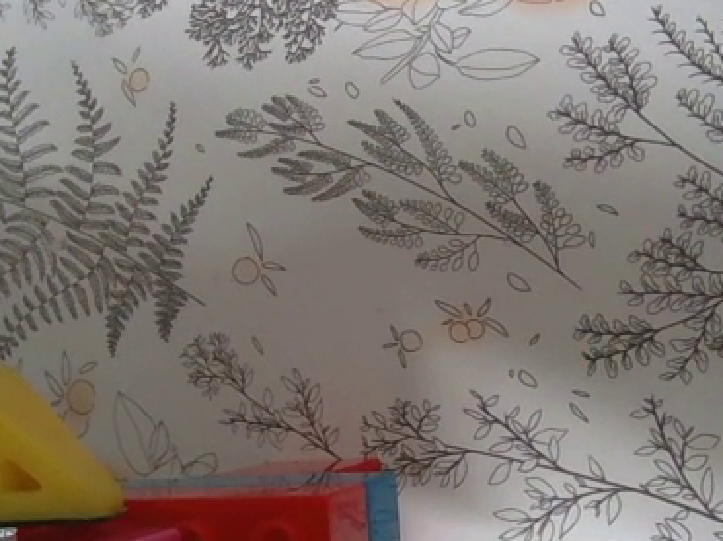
<question>Which has the larger distance to the camera, the surface at 86,483 or the surface at 718,10?</question>
<answer>surface at 718,10</answer>
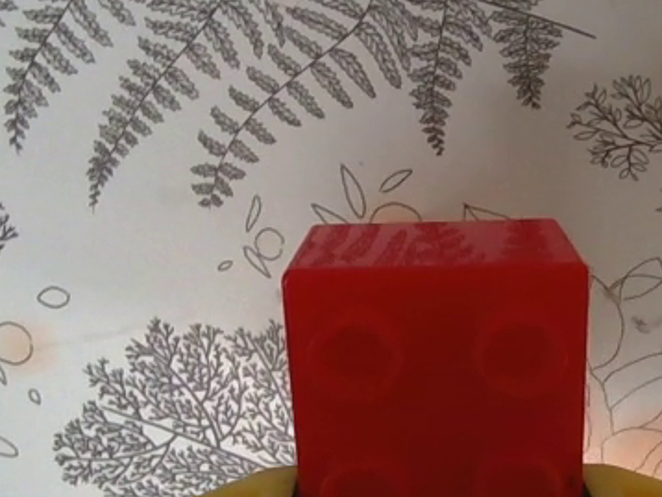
<question>Which has the larger distance to the camera, the surface at 627,213 or the surface at 4,327?</question>
<answer>surface at 4,327</answer>
